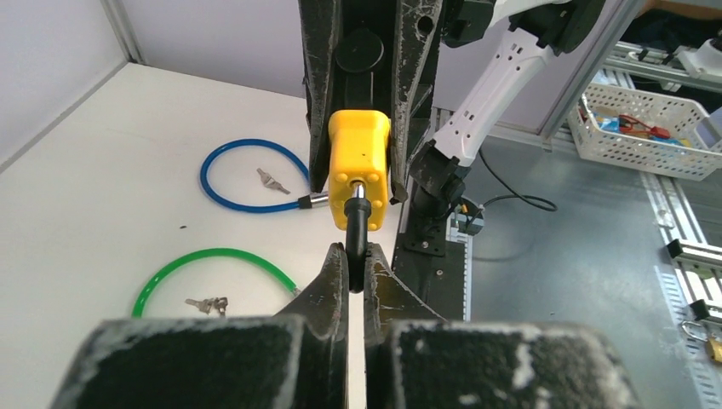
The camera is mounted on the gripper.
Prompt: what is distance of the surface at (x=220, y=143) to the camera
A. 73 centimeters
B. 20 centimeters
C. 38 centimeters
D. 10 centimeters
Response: A

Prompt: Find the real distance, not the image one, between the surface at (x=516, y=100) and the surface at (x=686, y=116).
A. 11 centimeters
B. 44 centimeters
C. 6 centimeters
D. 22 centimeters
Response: B

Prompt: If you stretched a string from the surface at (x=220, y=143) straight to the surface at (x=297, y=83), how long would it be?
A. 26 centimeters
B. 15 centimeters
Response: A

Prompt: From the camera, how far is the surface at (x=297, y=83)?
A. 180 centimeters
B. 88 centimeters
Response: B

